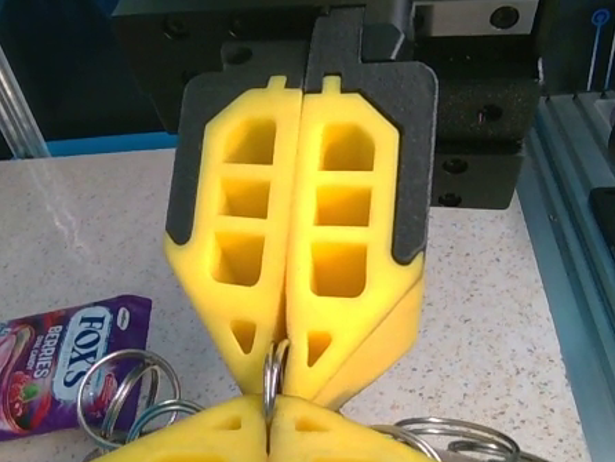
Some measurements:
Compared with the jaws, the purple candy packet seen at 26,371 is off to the left.
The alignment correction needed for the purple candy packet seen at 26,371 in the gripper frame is 180 millimeters left and 200 millimeters down.
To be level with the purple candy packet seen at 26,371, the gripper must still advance 235 millimeters.
